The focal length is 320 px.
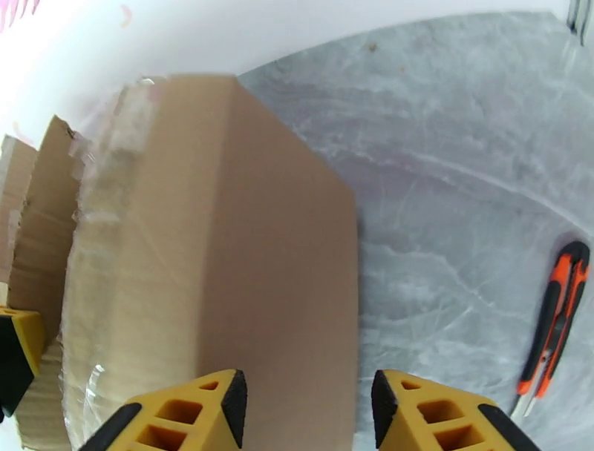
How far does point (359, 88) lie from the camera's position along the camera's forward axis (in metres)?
0.331

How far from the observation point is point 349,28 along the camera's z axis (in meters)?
0.353

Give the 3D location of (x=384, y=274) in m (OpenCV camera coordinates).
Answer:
(0.067, 0.040, 0.264)

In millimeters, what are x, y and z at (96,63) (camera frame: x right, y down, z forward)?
(-302, -236, 316)

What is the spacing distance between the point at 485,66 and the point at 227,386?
39.4cm

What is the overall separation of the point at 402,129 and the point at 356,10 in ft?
0.610

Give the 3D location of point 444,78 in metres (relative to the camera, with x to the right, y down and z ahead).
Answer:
(0.157, -0.169, 0.299)

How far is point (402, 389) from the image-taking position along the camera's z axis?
7.3 cm

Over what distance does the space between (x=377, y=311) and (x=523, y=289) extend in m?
0.134

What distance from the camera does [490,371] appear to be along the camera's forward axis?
0.672 feet

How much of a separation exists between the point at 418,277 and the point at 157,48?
0.421 metres

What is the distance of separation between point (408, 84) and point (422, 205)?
0.485 feet

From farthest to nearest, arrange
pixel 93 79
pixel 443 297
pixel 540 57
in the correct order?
pixel 93 79 > pixel 540 57 > pixel 443 297

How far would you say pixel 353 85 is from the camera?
335mm

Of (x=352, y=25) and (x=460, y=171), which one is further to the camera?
(x=352, y=25)

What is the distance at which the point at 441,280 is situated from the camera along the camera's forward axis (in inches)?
9.65

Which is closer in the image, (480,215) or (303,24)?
(480,215)

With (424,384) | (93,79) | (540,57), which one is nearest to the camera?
(424,384)

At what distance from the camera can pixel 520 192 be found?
238 millimetres

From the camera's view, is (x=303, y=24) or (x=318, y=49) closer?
(x=303, y=24)

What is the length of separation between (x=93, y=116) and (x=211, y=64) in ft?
0.774

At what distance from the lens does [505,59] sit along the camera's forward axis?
0.278 metres

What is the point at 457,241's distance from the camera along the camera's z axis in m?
0.249
